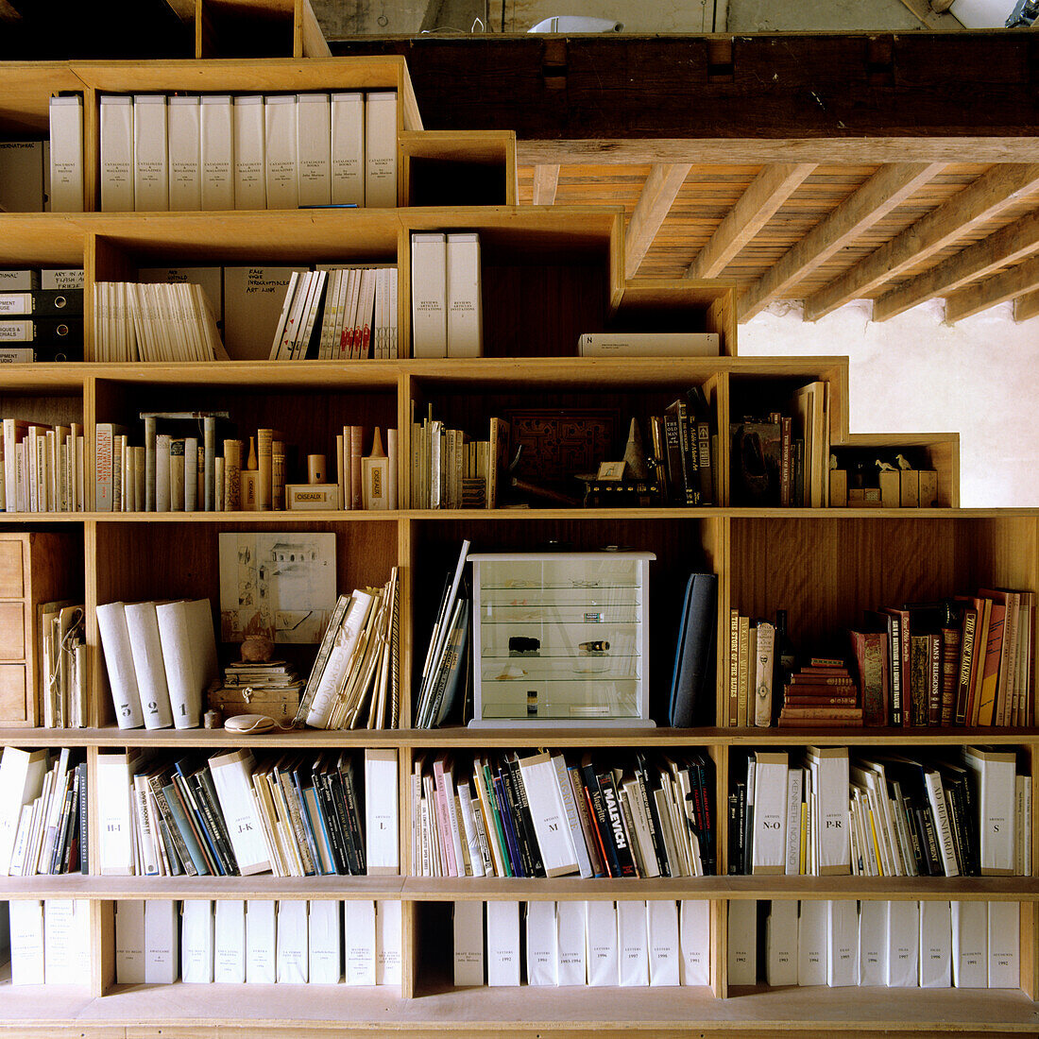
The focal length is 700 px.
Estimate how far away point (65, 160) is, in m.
1.726
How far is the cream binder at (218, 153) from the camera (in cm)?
172.0
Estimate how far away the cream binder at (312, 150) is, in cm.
171.5
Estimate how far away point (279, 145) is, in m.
1.718
